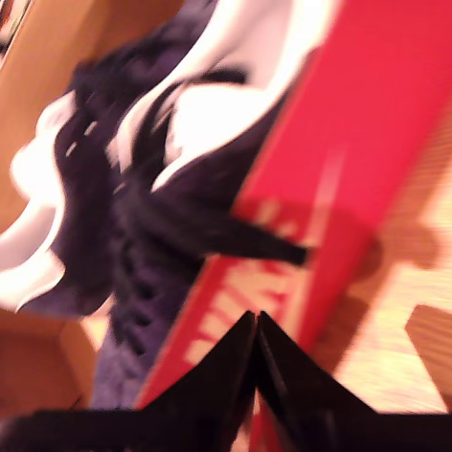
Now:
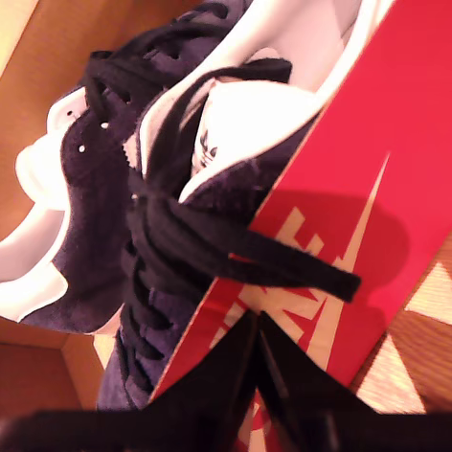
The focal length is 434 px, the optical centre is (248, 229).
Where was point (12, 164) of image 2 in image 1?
[8, 164]
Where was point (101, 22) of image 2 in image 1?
[83, 33]
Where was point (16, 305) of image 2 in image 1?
[17, 291]
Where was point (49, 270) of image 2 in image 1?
[45, 257]
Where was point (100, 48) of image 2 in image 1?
[82, 56]
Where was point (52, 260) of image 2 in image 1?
[48, 249]
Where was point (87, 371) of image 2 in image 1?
[84, 355]
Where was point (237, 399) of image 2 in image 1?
on the gripper
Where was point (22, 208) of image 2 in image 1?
[17, 205]
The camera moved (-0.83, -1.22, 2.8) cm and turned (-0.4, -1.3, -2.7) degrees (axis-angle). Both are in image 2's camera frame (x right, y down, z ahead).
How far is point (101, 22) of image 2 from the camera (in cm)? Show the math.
In image 1: (83, 33)
Lens distortion: small
Corrected for the turn = (83, 33) rotated by (0.4, 1.3, 2.7) degrees = (103, 24)
Disparity in x = 103 − 101 = 2 px, too small to triangulate
Estimated depth ≈ 23.1 cm
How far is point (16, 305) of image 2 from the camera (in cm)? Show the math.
In image 1: (17, 291)
Lens distortion: small
Corrected for the turn = (17, 291) rotated by (0.4, 1.3, 2.7) degrees = (27, 277)
Disparity in y = 277 − 305 = -28 px
Pixels from centre = 277 − 229 = 48 px
Depth = (focal length × move down − pixels from centre × move ahead) / disparity = (434 × (-1.22) − 48 × 2.8) / (-28) = (-529.48 − 134.4) / (-28) = -663.88 / (-28) = 23.7 cm
